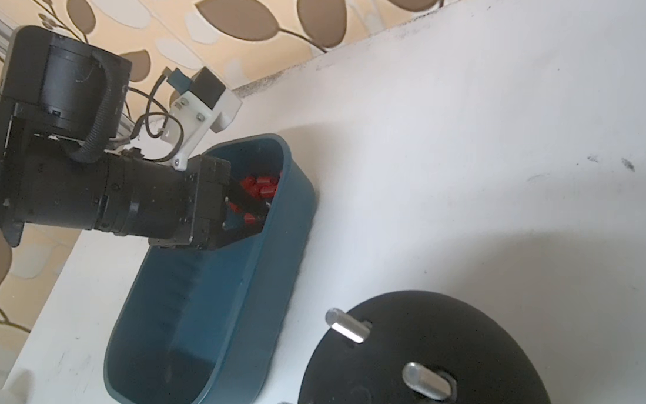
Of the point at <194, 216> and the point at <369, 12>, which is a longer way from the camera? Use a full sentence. In terms of distance to the camera, between the point at <194, 216> and the point at <369, 12> the larger belongs to the point at <369, 12>.
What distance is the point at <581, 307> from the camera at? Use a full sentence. The distance between the camera and the point at <581, 307> comes out to 233 millimetres.
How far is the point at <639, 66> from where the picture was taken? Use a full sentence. Seen from the camera, the point at <639, 66> lies at a depth of 283 millimetres.
